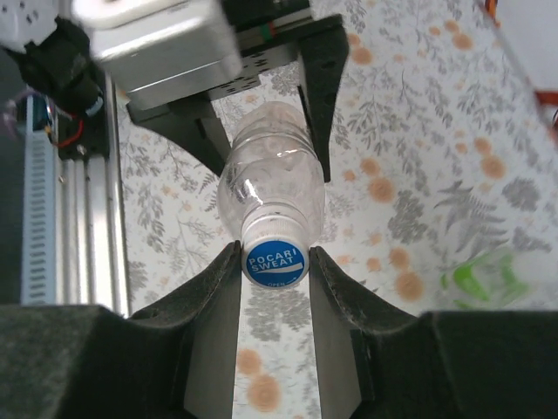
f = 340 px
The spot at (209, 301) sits 85 millimeters from the camera.
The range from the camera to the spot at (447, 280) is 442 millimeters.
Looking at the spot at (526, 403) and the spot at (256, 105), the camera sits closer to the spot at (526, 403).
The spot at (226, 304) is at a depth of 84 millimeters.
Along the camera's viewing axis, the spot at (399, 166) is 541 millimeters out.
